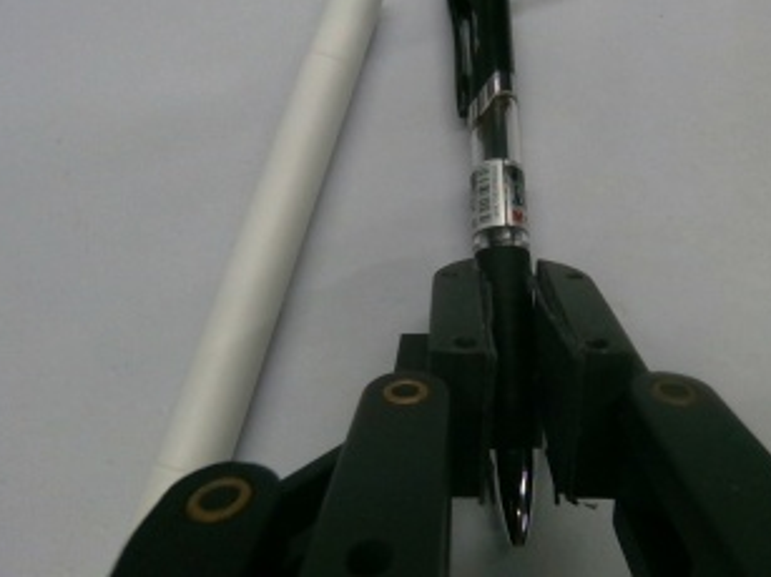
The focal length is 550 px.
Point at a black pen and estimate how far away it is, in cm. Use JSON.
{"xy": [480, 8], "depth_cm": 11.5}
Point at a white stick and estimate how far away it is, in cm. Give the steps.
Pixel: (227, 362)
Edges: (239, 240), (294, 259)
Size in the image = √((294 - 239)² + (259 - 240)²) = 58 px
True size ≈ 1.1 cm
Depth = focal length · true size / size in the image = 550 · 1.1 / 58 = 10.4 cm
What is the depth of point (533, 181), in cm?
12.5
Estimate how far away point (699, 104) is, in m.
0.133
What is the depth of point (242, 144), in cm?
12.8
